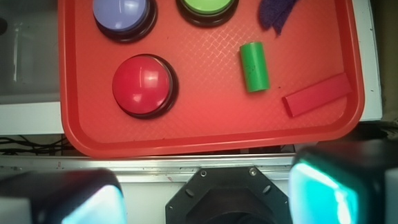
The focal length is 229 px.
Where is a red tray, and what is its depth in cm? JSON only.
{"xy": [208, 138], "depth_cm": 30.2}
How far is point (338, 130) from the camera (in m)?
0.30
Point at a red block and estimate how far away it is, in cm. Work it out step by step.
Location: (316, 96)
Edge pixels: (313, 85), (322, 105)
Apparent size = sqrt((322 - 313)^2 + (105 - 85)^2) = 22 px
Physical size: about 3.0 cm
Distance from the camera = focal length * physical size / apparent size = 229 * 3.0 / 22 = 31.2 cm
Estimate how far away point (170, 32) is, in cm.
31.3
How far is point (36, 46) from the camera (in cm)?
30.7
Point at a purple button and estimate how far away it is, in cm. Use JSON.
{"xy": [121, 5], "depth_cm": 28.0}
